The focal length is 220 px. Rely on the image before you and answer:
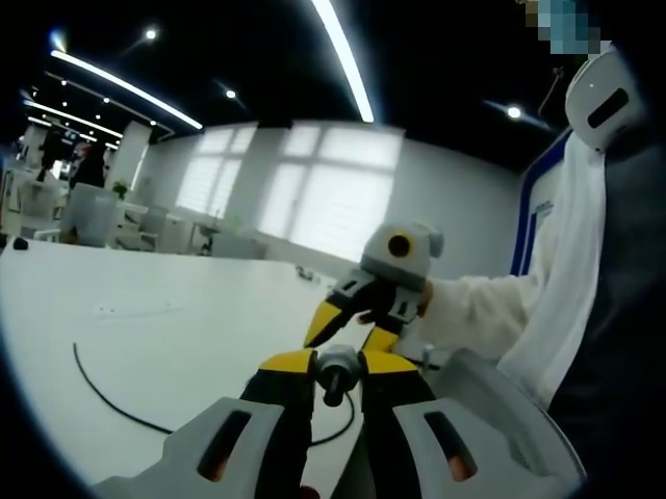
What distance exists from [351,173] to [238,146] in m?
1.970

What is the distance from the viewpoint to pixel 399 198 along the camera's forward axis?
7.776 feet

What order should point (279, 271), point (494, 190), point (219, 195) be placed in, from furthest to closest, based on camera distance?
point (219, 195) → point (494, 190) → point (279, 271)

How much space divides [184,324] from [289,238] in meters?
2.261

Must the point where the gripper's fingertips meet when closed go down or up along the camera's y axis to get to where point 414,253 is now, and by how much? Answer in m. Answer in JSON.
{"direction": "up", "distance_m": 0.056}

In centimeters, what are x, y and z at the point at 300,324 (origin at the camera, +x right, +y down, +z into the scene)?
(-12.9, 26.6, 75.0)

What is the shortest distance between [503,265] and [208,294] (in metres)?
2.721

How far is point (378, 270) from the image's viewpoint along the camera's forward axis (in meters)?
0.238

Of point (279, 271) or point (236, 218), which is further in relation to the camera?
point (236, 218)

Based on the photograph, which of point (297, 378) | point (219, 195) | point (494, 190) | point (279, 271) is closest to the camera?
point (297, 378)

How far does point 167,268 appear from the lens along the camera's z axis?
2.515ft

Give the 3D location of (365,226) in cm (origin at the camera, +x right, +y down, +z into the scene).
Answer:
(33.3, -27.6, 245.4)

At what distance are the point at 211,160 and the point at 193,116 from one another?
3.299 feet

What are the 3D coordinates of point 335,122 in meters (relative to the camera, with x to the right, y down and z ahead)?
(-0.008, -1.742, 2.622)

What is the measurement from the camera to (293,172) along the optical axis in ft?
8.910

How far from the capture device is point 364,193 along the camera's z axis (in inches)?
97.37

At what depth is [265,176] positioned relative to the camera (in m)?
2.826

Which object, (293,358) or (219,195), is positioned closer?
(293,358)

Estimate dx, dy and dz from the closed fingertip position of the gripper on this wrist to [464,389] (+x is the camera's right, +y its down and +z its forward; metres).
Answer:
(0.155, 0.113, 0.081)

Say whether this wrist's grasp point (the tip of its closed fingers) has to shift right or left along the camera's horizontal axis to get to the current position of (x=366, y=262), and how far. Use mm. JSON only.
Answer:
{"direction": "right", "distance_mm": 30}

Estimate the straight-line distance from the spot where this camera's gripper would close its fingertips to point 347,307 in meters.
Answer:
0.089

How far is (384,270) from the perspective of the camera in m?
0.234

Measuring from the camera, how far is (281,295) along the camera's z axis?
1027mm

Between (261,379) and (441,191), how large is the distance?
2600 millimetres

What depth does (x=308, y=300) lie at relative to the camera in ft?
3.562

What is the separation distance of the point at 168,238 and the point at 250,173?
1543 mm

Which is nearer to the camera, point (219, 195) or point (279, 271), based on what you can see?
point (279, 271)
